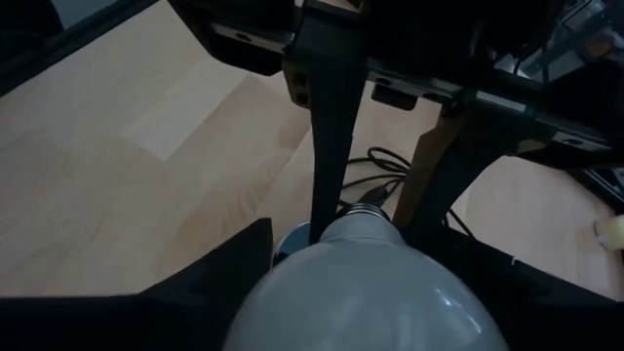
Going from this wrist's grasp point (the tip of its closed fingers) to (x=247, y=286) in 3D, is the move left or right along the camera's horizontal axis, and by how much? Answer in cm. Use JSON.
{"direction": "left", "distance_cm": 2.8}

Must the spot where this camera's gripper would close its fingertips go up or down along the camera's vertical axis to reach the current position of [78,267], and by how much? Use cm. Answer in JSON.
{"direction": "down", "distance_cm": 4.0}

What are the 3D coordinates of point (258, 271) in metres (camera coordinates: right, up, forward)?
(-0.015, -0.027, 0.090)

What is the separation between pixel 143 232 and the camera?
22.7 centimetres

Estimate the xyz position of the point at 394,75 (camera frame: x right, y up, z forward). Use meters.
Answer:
(0.028, 0.035, 0.109)

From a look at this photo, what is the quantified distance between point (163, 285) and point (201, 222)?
19.3 centimetres

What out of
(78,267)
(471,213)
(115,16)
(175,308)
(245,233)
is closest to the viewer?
(175,308)

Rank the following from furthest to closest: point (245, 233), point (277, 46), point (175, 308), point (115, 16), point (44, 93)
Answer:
1. point (115, 16)
2. point (44, 93)
3. point (277, 46)
4. point (245, 233)
5. point (175, 308)

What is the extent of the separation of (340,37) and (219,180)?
0.630 ft

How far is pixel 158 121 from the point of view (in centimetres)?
26.5

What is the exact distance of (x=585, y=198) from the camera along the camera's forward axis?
0.500m

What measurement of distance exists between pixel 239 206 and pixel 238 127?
0.078m

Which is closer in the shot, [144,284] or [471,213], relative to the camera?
[144,284]

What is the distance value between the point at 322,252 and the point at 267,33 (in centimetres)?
7.8

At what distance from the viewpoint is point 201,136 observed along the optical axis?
0.276 m

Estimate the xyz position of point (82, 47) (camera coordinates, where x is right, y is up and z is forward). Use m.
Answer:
(-0.196, 0.110, 0.265)

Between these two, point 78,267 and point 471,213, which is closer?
point 78,267

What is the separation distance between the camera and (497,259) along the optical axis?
0.075 m

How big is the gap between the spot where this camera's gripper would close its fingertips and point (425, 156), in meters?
0.047

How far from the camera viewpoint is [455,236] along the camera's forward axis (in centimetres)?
9.1

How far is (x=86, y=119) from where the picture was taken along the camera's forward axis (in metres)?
0.241

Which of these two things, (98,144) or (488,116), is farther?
(98,144)

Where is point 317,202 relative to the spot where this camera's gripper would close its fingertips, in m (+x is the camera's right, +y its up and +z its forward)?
(-0.009, 0.009, 0.006)

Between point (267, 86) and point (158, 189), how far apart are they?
0.503ft

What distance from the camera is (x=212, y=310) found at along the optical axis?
61 mm

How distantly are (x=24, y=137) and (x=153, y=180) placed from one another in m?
0.088

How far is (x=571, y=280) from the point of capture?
406 mm
